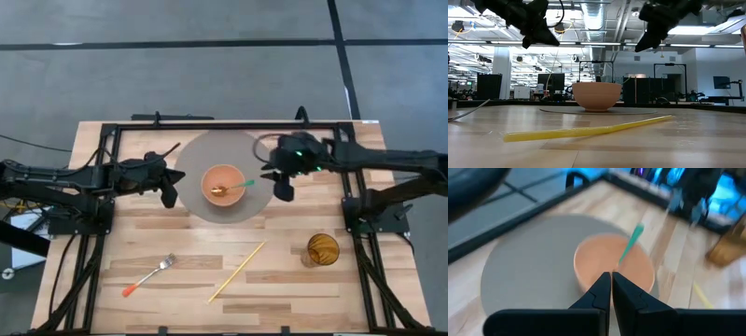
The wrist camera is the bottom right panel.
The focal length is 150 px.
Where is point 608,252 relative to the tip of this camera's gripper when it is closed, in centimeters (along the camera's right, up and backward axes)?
(1.3, 2.2, -22.0)

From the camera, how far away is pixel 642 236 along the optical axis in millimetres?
463

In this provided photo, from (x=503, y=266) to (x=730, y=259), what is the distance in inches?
22.48

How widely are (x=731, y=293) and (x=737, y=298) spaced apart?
0.047ft

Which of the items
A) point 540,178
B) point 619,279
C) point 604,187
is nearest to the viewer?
point 619,279

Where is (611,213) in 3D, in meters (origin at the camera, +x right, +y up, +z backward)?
(0.044, 0.134, -0.507)

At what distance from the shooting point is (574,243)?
1.261ft

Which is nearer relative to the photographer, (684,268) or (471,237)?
(471,237)

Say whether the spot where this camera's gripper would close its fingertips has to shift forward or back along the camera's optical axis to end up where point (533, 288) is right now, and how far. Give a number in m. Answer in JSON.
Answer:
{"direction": "forward", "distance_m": 0.178}

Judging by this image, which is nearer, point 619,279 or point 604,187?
point 619,279

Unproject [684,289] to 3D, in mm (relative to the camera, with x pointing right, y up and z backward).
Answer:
(209, -86, -362)

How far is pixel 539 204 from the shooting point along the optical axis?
43.1 centimetres

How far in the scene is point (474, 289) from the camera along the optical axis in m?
0.265

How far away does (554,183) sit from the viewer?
7.132ft

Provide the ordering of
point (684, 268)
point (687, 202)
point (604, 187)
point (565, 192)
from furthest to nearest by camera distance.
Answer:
point (604, 187)
point (687, 202)
point (565, 192)
point (684, 268)

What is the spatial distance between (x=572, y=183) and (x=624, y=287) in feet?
1.948

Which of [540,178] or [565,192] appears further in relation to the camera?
[540,178]

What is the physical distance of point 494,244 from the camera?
33.4 centimetres

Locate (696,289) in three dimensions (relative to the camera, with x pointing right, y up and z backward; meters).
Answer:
(0.242, -0.087, -0.368)

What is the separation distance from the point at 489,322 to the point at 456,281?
1.075ft

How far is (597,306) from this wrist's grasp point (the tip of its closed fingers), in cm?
5.1

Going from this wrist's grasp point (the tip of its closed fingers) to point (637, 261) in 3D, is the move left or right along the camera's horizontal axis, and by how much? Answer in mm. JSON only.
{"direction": "right", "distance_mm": 70}

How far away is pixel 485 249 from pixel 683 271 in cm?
47.8

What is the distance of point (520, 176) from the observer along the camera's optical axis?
6.908ft

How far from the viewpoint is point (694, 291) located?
0.362 m

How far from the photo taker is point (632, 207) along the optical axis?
56.6 centimetres

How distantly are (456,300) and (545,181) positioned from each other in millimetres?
2275
